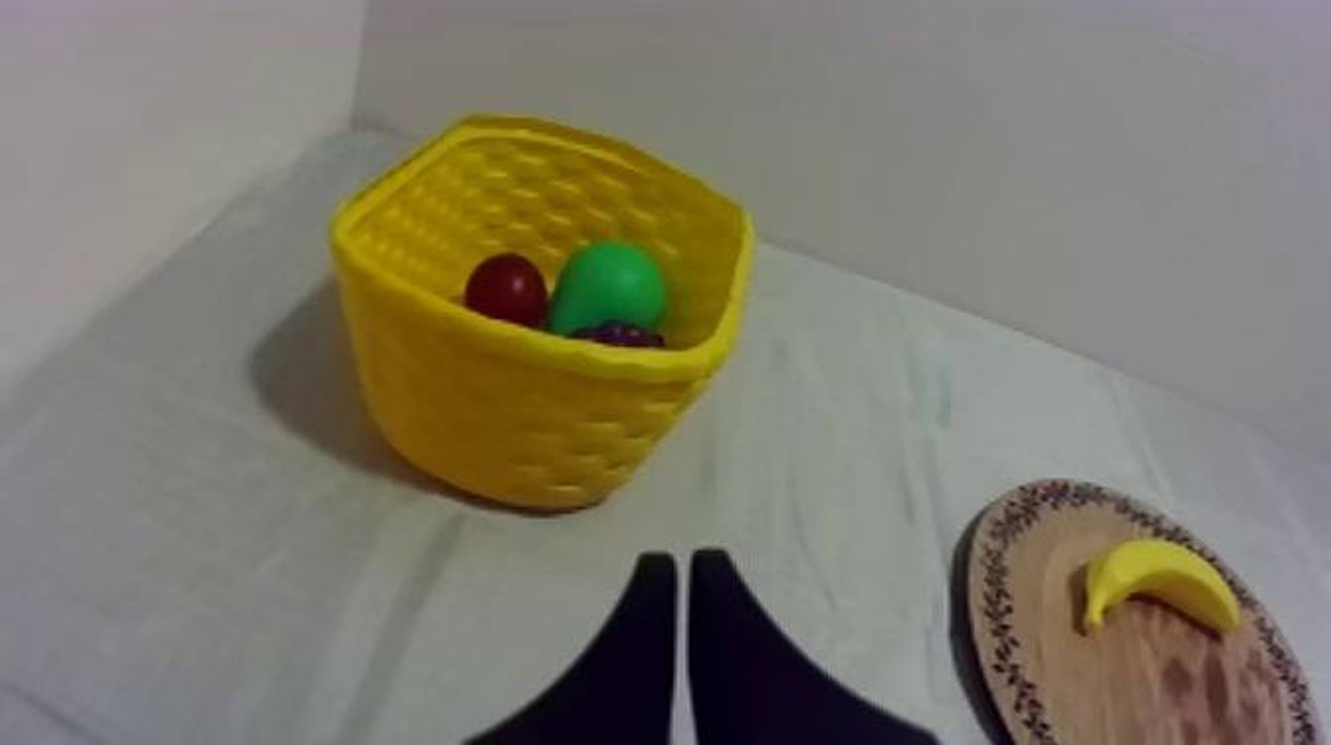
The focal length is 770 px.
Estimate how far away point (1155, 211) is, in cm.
58.3
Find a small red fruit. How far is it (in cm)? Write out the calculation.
Position in the image: (510, 286)
Edges: (470, 278), (547, 296)
Apparent size = sqrt((547 - 470)**2 + (296 - 278)**2) = 79 px
Physical size ~ 4.5 cm
Depth = focal length * physical size / apparent size = 770 * 4.5 / 79 = 43.9 cm
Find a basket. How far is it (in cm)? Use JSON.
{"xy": [517, 397], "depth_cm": 28.8}
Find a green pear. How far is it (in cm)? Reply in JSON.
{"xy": [607, 286], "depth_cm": 42.0}
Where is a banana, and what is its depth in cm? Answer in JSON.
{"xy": [1159, 581], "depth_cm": 39.0}
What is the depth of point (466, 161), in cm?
42.0
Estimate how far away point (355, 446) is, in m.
0.354
